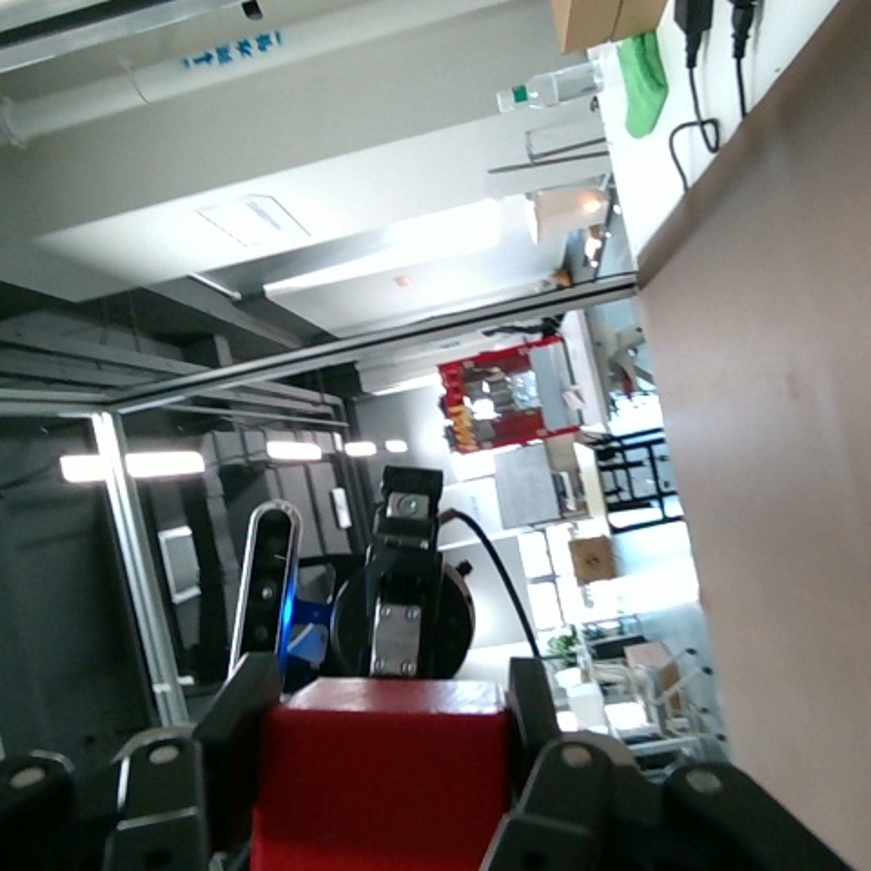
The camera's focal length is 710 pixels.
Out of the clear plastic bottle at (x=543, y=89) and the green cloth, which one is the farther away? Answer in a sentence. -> As for the clear plastic bottle at (x=543, y=89) and the green cloth, the farther away is the clear plastic bottle.
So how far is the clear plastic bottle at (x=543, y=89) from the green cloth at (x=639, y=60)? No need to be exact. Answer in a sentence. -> The vector from the clear plastic bottle at (x=543, y=89) to the green cloth at (x=639, y=60) has a length of 0.40m.
